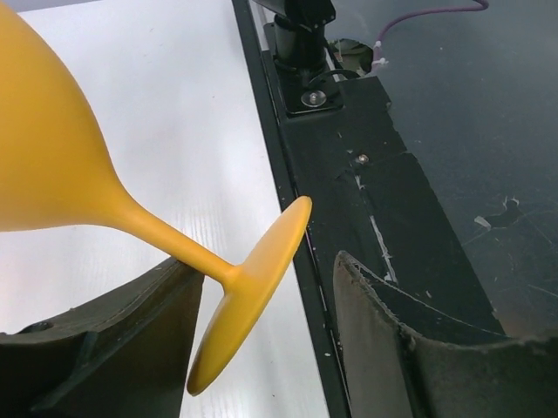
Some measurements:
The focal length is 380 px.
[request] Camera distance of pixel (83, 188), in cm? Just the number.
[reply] 11.2
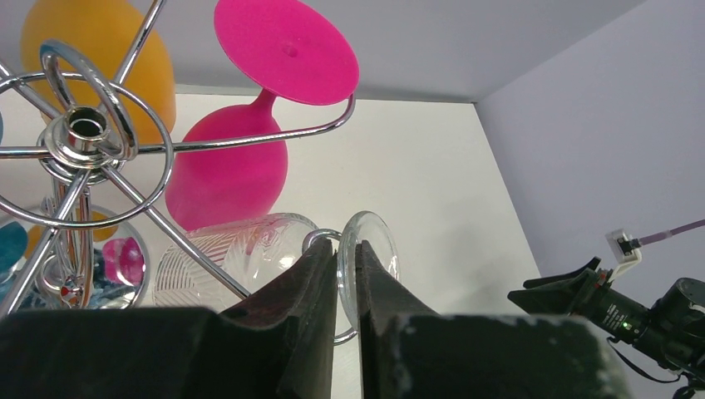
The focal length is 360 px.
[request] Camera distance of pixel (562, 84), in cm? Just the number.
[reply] 84.2
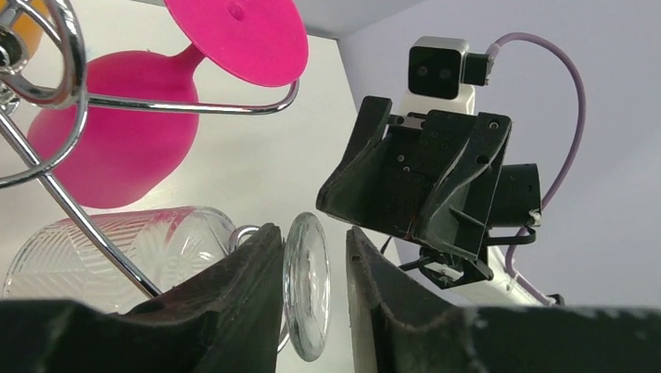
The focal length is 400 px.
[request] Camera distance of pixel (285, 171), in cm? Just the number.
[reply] 73.2
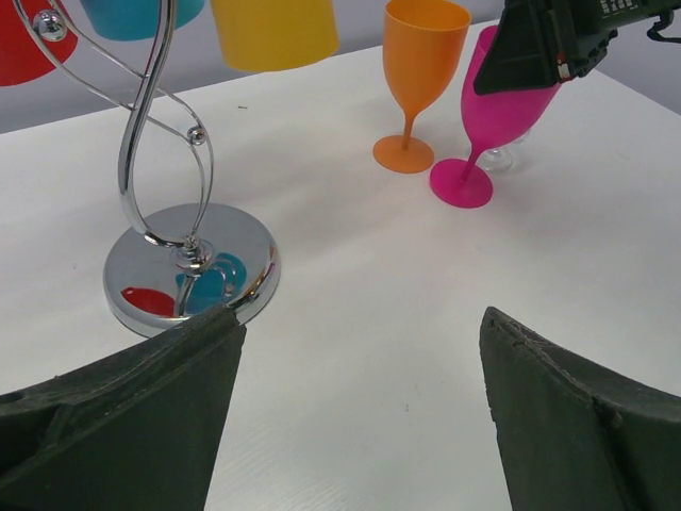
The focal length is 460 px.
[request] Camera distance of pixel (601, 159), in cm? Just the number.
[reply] 57.7
